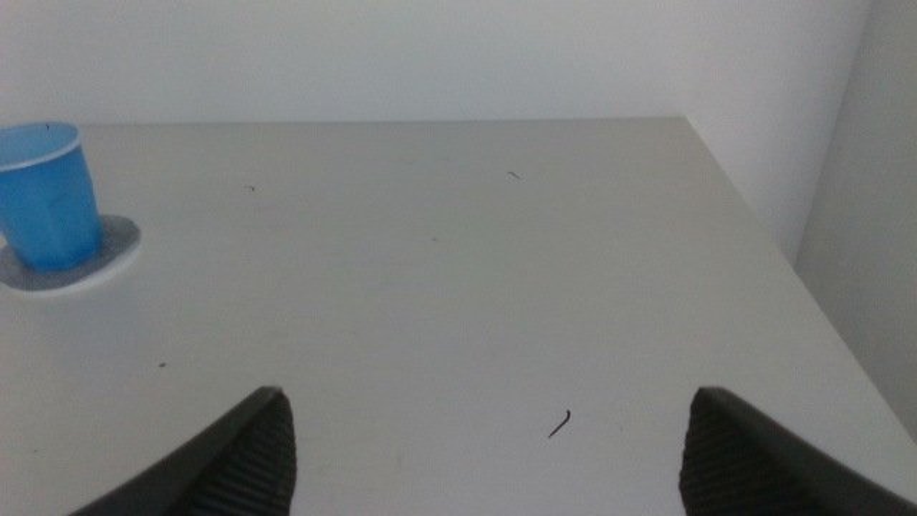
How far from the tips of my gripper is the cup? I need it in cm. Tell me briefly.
The fingertips are 37.3 centimeters from the cup.
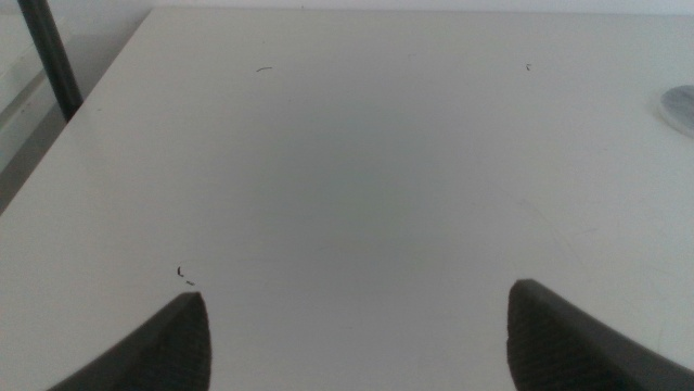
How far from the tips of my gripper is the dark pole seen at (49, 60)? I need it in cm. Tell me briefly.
The fingertips are 37.1 centimeters from the dark pole seen at (49, 60).
